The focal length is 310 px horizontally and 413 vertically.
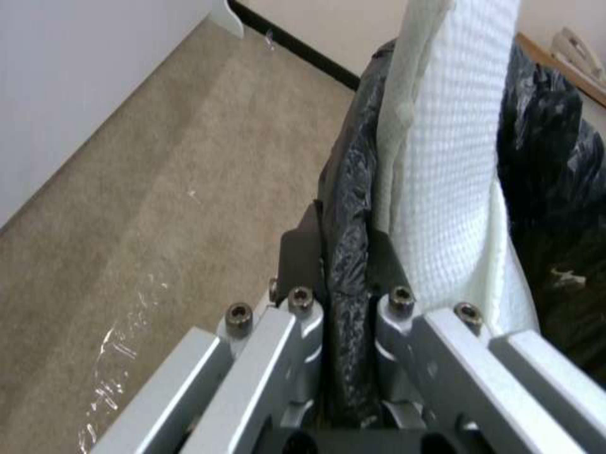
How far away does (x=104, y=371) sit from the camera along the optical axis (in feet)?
1.382

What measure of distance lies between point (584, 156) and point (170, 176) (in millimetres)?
651

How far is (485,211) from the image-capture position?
0.161 m

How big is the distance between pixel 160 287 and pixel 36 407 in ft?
0.623

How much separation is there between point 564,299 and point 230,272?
0.498 metres

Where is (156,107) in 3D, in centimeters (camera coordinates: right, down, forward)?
(-35.3, -21.6, 75.0)

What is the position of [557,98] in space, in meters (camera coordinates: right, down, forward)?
(0.134, -0.050, 0.160)

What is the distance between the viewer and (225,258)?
1.967ft

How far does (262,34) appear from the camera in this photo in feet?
4.046

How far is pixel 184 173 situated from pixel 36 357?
14.14 inches

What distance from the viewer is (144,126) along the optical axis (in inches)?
27.51

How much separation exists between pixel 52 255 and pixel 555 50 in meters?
1.506

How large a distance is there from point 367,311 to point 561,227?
174mm

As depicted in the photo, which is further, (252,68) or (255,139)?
(252,68)

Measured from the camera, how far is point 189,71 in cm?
88.4

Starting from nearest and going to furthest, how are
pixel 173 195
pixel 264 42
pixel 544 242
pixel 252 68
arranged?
1. pixel 544 242
2. pixel 173 195
3. pixel 252 68
4. pixel 264 42

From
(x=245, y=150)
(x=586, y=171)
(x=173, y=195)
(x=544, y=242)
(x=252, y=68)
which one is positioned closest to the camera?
(x=586, y=171)

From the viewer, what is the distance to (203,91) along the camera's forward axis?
862 millimetres

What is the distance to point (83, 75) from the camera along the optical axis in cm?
53.3

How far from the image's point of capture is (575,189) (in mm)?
178

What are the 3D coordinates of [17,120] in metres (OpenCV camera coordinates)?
(-0.393, -0.108, 0.424)

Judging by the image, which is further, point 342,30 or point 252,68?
point 342,30

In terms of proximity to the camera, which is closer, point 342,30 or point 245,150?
point 245,150
